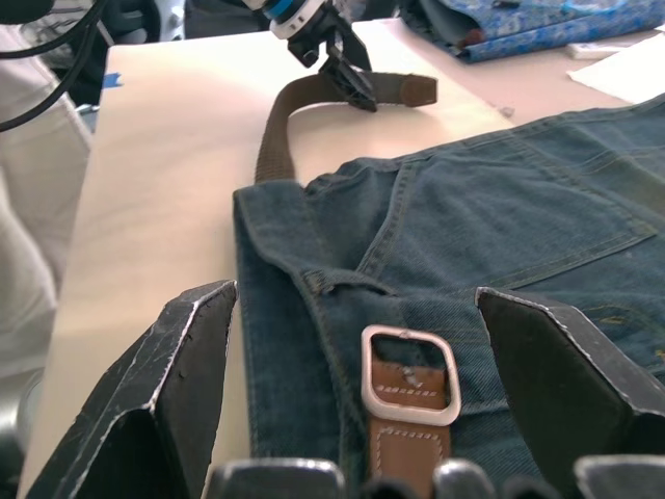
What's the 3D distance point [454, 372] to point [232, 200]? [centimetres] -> Around 19.5 cm
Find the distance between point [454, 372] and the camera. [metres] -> Around 0.175 m
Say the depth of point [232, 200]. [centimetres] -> Around 29.5 cm
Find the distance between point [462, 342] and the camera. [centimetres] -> Around 20.1 cm
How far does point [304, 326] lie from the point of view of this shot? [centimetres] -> Around 20.7 cm
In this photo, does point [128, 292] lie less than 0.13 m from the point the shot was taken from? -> No
